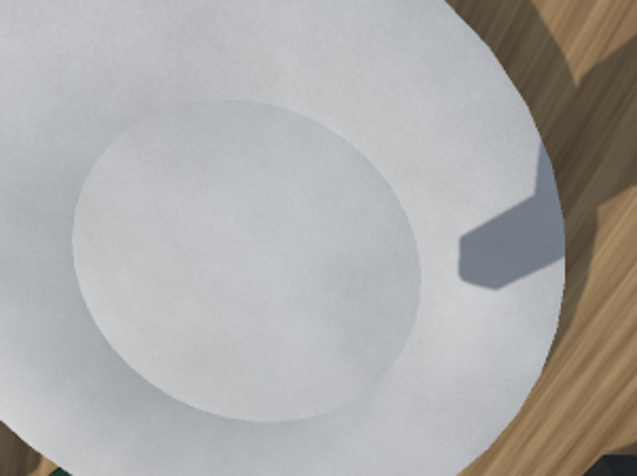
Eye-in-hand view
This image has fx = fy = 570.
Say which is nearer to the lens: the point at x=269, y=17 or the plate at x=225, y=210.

point at x=269, y=17

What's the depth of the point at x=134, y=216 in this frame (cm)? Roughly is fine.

17

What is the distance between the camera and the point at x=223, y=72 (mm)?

148

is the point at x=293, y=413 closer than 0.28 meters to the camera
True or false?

true

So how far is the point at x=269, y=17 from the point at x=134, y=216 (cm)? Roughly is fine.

6

